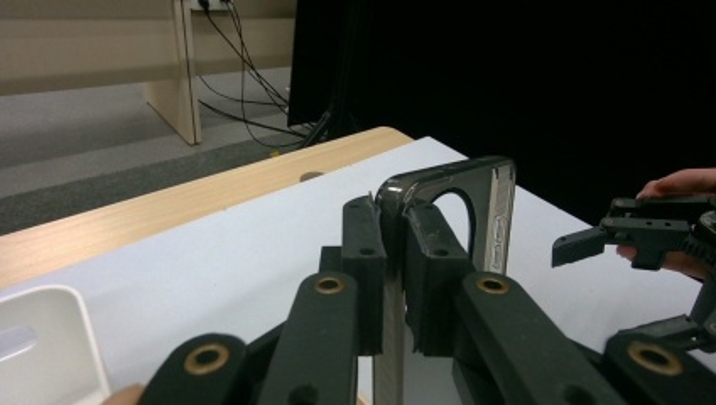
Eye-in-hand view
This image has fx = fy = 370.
* **the spot at pixel column 37, row 73 to the spot at pixel column 392, row 348 dist (meters):** 1.6
* **the spot at pixel column 98, row 97 depth estimate (meters):** 2.0
* **farther object (the spot at pixel column 392, row 348 | the spot at pixel column 37, row 73):** spot at pixel column 37, row 73
* **the spot at pixel column 309, row 91 depth (meters):** 1.6
* **depth at the spot at pixel column 80, row 194 (meters):** 1.4
